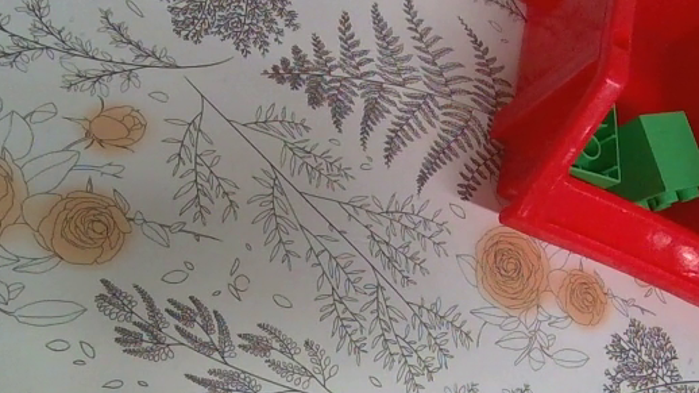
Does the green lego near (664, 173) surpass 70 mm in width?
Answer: no
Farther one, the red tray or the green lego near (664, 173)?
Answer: the red tray
